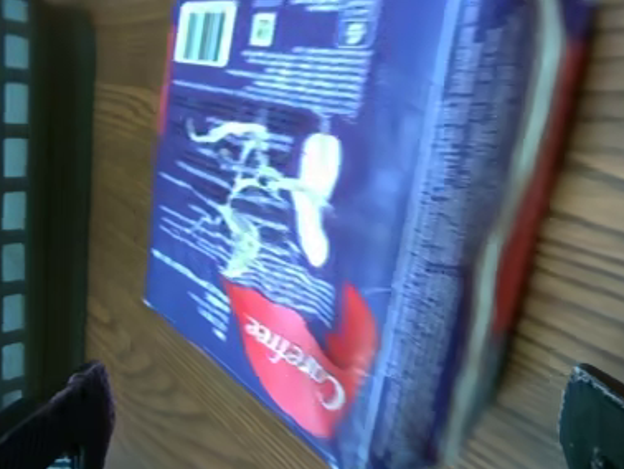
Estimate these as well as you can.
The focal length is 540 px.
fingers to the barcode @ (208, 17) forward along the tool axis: 95 mm
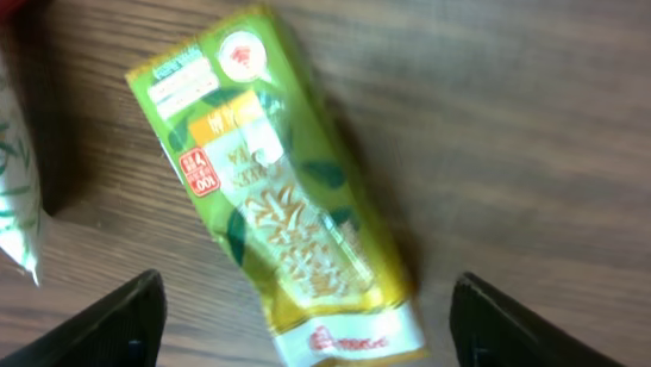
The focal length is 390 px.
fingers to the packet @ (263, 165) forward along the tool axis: 37 mm
